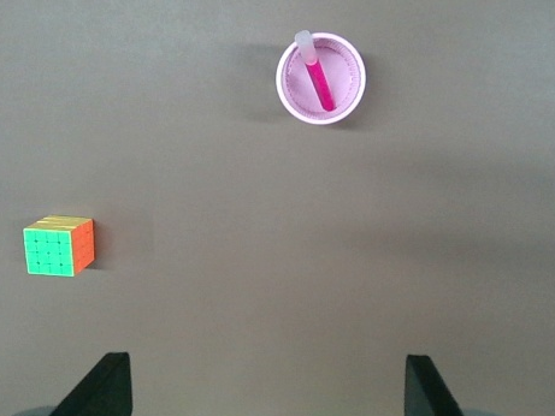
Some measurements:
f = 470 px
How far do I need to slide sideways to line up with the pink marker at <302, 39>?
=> 0.015 m right.
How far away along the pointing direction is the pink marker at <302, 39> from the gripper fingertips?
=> 0.300 m.
